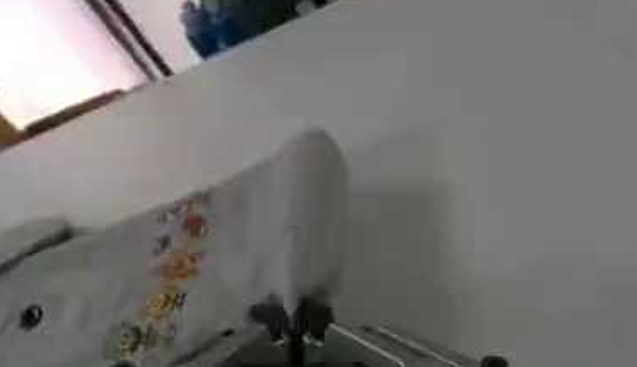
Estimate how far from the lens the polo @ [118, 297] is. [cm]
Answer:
About 30.8 centimetres.
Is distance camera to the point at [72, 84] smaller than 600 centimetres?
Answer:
Yep.
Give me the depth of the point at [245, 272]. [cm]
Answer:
About 26.8 centimetres.
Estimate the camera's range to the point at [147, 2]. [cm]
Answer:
About 206.4 centimetres.
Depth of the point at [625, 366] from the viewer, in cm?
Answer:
About 17.4 centimetres.
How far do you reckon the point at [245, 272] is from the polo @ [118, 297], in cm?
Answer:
About 8.9 centimetres.
